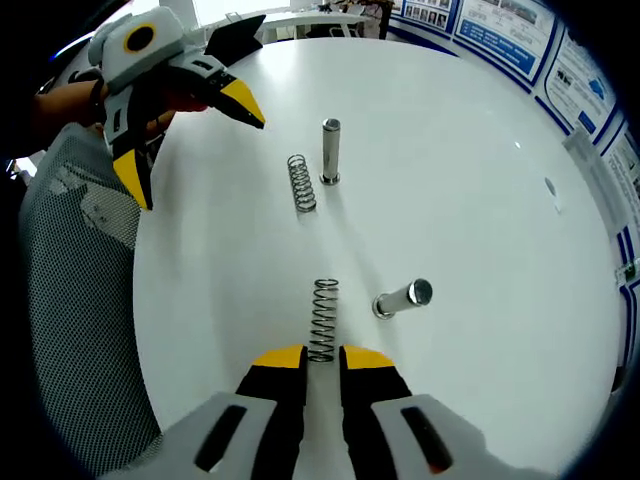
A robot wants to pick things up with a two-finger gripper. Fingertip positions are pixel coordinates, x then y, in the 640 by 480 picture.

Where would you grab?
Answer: [[314, 153], [347, 159]]

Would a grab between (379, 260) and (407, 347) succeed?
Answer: Yes

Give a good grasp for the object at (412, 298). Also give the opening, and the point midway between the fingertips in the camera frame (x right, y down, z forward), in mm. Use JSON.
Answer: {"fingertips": [[386, 274], [408, 330]], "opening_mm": 33, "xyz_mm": [40, 30, 106]}

